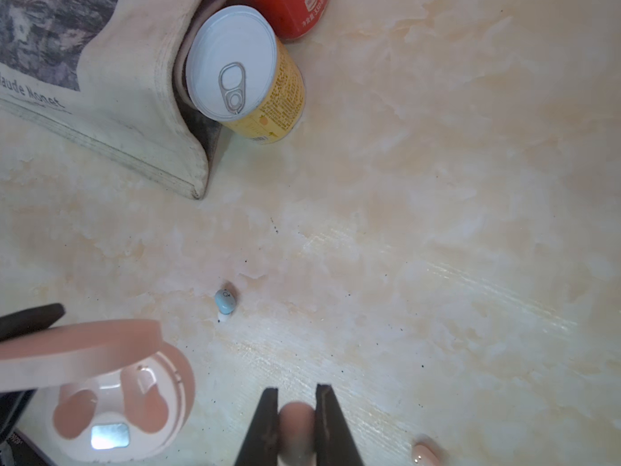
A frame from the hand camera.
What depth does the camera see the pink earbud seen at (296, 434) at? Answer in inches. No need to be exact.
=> About 3 in from the camera.
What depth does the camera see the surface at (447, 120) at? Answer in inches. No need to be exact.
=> About 9 in from the camera.
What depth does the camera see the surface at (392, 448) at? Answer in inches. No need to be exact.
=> About 9 in from the camera.
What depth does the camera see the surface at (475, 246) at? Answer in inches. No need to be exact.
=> About 9 in from the camera.
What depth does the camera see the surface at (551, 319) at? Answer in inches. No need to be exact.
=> About 8 in from the camera.
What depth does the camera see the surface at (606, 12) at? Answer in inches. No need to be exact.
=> About 8 in from the camera.
